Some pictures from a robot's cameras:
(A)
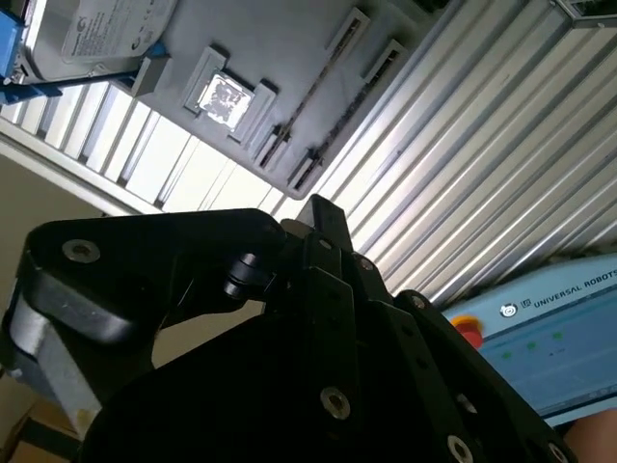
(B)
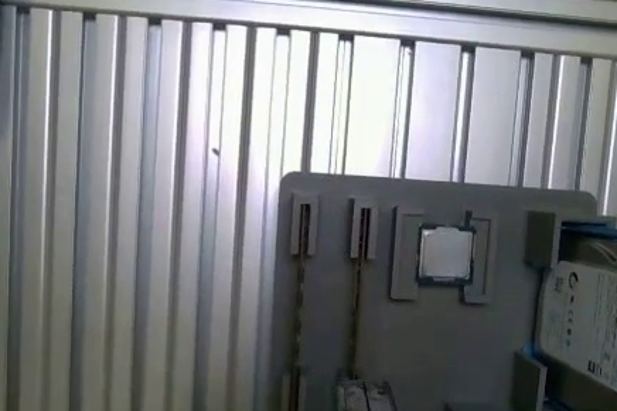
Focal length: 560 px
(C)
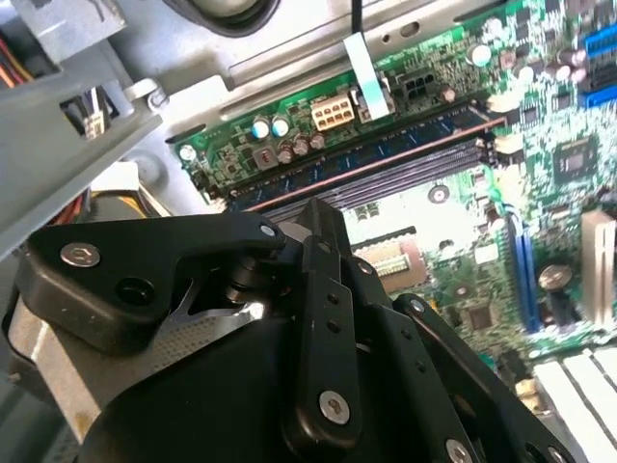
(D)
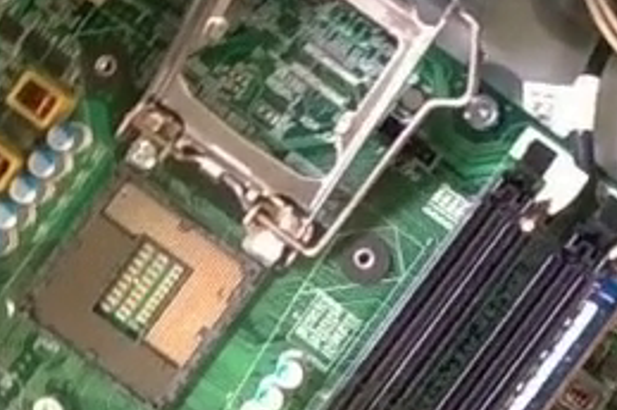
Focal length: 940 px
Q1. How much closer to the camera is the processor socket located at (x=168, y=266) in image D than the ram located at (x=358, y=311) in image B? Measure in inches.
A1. 5.4 inches.

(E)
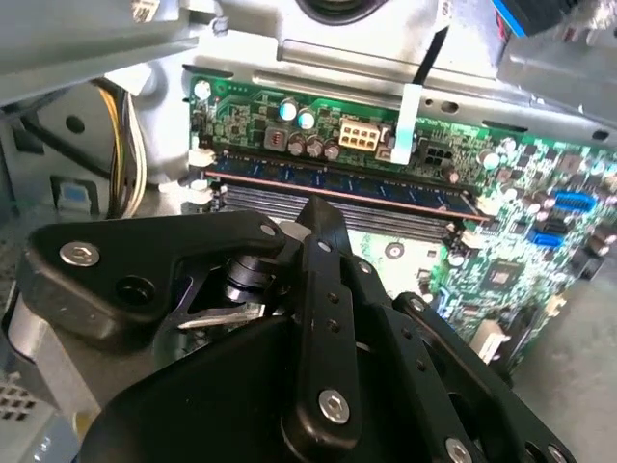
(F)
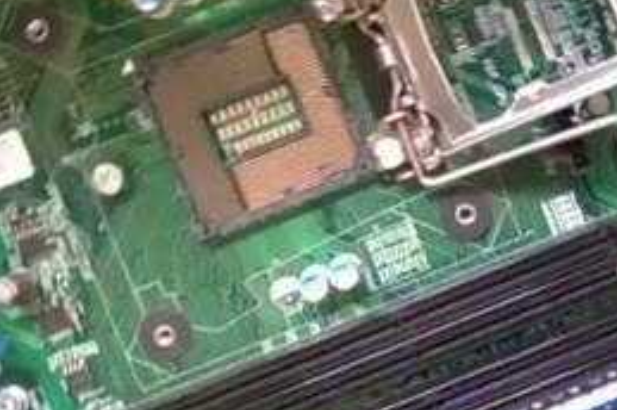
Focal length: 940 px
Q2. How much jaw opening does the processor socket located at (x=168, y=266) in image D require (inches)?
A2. 1.6 inches.

